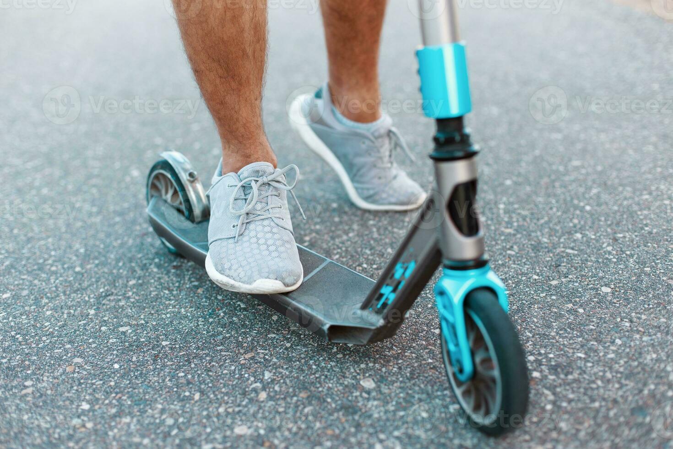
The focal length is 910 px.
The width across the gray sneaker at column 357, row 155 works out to 4.7 inches.
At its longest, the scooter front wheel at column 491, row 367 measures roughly 5.9 inches.
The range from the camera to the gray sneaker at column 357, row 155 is 54.7 inches.
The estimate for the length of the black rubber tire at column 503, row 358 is 5.7 inches.
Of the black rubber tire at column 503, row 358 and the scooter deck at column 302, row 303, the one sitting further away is the scooter deck.
